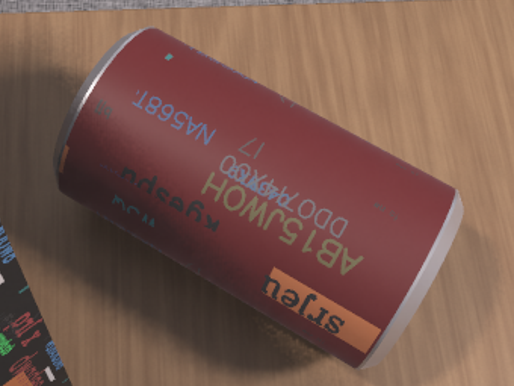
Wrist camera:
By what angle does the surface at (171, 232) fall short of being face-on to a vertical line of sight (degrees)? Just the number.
69
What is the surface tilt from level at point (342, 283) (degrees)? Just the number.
41
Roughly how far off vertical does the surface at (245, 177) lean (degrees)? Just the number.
72
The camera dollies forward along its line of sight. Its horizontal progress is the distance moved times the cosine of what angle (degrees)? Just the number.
67
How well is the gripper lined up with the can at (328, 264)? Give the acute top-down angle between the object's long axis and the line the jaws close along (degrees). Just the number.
30
